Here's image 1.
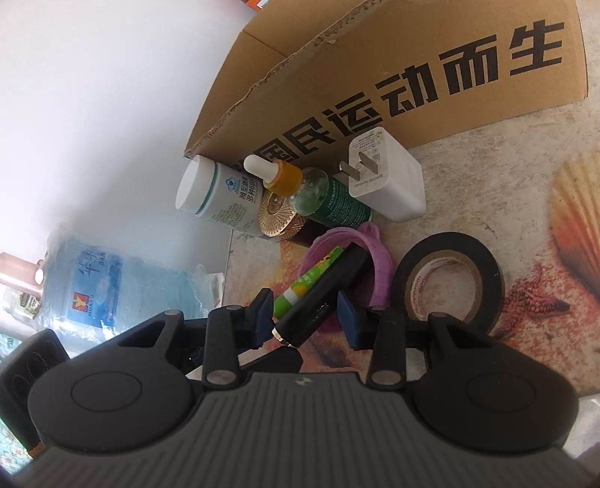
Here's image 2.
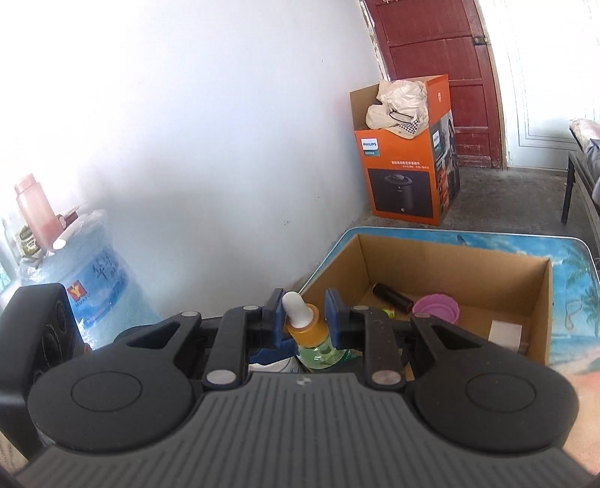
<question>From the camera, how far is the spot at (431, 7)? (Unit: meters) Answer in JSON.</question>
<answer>{"estimate_m": 1.305}</answer>
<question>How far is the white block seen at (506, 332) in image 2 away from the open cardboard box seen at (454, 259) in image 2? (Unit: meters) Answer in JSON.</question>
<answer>{"estimate_m": 0.135}</answer>
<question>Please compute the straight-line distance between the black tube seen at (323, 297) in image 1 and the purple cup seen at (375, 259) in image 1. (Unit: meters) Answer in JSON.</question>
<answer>{"estimate_m": 0.038}</answer>
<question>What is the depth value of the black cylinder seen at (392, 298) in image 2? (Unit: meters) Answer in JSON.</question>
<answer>{"estimate_m": 0.437}</answer>
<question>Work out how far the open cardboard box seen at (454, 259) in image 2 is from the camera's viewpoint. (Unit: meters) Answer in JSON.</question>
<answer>{"estimate_m": 0.363}</answer>
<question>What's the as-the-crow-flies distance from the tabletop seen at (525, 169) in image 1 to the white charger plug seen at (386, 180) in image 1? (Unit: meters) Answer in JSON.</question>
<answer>{"estimate_m": 0.088}</answer>
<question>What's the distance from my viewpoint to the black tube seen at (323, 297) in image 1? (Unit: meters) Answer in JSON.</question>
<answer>{"estimate_m": 0.153}</answer>
